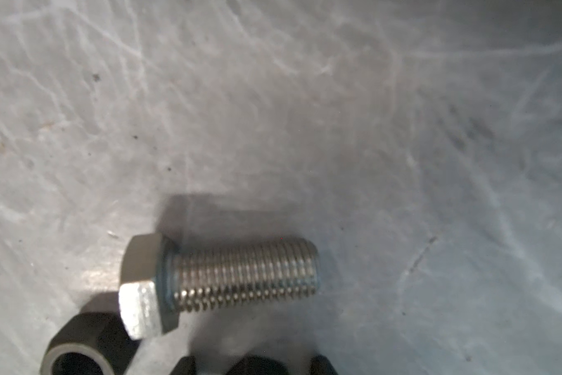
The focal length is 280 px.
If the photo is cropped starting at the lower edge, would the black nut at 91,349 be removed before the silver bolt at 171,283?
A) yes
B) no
A
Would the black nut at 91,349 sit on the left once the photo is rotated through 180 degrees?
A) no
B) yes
A
